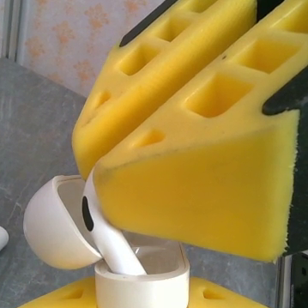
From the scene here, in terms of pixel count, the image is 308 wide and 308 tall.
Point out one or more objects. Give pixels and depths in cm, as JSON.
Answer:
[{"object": "earbud", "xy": [118, 256], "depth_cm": 6.9}]

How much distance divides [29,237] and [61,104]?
660 millimetres

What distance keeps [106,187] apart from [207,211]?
20 mm

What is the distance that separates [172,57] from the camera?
0.08m

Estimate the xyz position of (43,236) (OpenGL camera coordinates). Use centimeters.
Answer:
(-2.3, -1.7, -6.7)

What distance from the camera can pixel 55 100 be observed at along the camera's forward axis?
703 mm

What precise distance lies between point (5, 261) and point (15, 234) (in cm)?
4.1

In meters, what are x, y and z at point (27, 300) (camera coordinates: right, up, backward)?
(-0.131, -0.152, -0.336)

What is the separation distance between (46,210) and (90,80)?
0.77 metres

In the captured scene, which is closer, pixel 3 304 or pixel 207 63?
pixel 207 63

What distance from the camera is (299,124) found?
2.07 inches

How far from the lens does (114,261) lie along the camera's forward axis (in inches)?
2.72

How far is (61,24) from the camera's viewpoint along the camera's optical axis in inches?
30.35

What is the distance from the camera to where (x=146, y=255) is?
3.26 inches

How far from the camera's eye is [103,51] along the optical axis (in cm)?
76.3

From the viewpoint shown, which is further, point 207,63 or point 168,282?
point 207,63

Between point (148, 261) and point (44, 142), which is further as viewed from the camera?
point (44, 142)

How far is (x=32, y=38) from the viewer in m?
0.81
